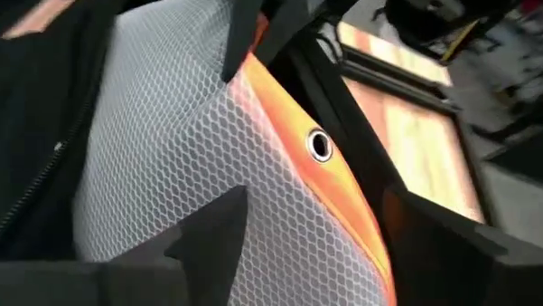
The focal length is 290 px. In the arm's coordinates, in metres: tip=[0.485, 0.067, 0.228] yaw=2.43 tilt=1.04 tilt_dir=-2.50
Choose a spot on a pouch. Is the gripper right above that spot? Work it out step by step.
Pouch: at (266, 188)
Where the gripper would land: (312, 194)
Offset right in the image ≈ -0.017 m
Offset up in the image ≈ 0.000 m
Image right, in the arm's axes = (cos(yaw), sin(yaw)) = (cos(2.43), sin(2.43)) = (-0.757, 0.653)
Image up, in the arm's axes = (-sin(yaw), cos(yaw)) = (-0.653, -0.757)
Move = offset right · image right + offset up · image up = -0.017 · (-0.757, 0.653) + 0.000 · (-0.653, -0.757) = (0.013, -0.011) m
Goal = tip + move = (0.485, 0.067) + (0.013, -0.011) = (0.498, 0.056) m
Length of the move = √(0.013² + (-0.011)²) = 0.017 m
Lined up (within 0.02 m)? 0.017 < 0.02, so yes
